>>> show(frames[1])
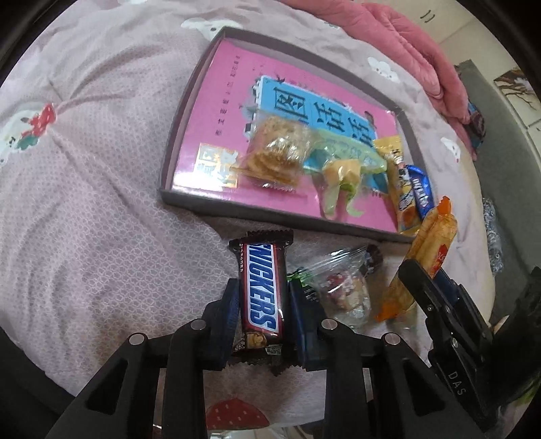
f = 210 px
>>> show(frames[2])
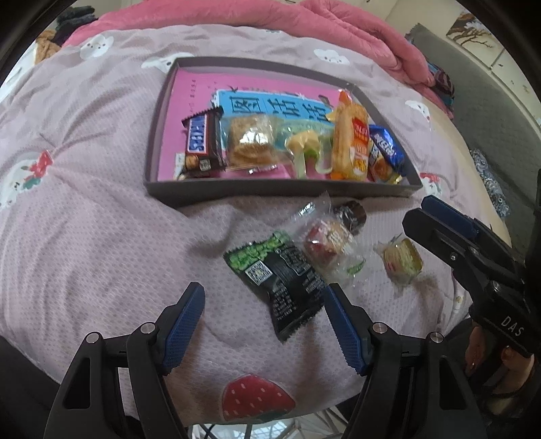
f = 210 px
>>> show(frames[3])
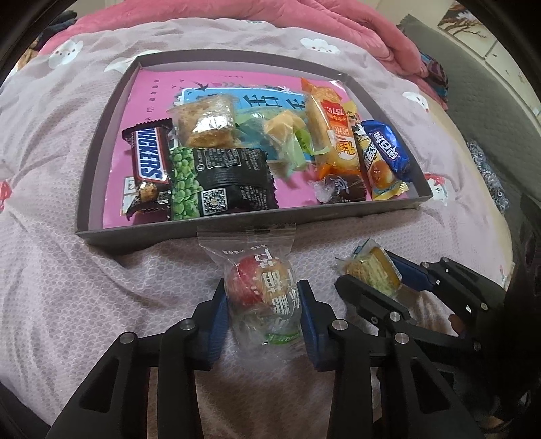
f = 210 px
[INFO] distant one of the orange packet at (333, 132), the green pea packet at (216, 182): the orange packet
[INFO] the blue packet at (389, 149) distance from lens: 15.9 cm
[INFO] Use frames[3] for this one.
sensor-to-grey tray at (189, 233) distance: 10.7 cm
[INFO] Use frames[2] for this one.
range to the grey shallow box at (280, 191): 16.3 cm
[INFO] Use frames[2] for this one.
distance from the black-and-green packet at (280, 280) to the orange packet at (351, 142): 13.8 cm
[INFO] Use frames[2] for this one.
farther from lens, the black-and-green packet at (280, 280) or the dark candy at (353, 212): the dark candy
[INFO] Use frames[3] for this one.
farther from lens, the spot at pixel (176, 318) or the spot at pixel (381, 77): the spot at pixel (381, 77)
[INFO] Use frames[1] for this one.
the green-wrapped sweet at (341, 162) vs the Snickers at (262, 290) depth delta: 4.5 cm
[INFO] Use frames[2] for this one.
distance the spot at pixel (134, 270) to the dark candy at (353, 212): 18.4 cm
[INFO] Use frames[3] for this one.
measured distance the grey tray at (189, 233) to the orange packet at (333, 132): 13.1 cm
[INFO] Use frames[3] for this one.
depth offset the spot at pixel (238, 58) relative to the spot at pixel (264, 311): 10.6 cm
